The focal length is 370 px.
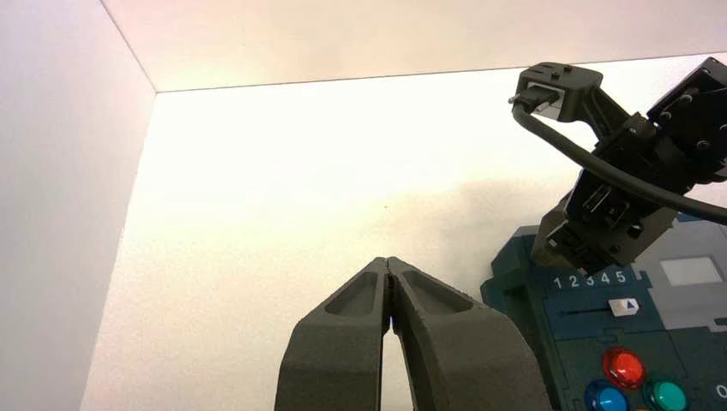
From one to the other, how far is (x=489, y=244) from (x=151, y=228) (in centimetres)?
42.4

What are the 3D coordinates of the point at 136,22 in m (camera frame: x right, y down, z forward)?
(-0.299, -0.246, 0.487)

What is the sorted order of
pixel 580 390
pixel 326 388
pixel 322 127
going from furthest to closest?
1. pixel 322 127
2. pixel 580 390
3. pixel 326 388

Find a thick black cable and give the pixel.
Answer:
(600, 167)

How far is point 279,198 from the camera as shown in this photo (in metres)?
0.491

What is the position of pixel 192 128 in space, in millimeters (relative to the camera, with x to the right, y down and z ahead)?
(-255, -120, 554)

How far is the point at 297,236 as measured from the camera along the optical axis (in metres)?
0.463

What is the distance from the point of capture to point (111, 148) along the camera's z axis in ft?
1.524

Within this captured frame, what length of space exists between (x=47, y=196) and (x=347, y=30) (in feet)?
1.333

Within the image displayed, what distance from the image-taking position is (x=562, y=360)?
0.302 m

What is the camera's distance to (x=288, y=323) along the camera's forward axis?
41.1cm

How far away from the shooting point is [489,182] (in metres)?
0.491

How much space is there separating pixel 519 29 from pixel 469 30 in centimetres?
7.4

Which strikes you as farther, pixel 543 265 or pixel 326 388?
pixel 543 265

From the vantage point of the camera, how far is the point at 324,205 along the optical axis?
19.03 inches

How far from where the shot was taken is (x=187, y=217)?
0.480 metres

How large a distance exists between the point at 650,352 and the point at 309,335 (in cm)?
34.8

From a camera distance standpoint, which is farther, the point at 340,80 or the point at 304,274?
the point at 340,80
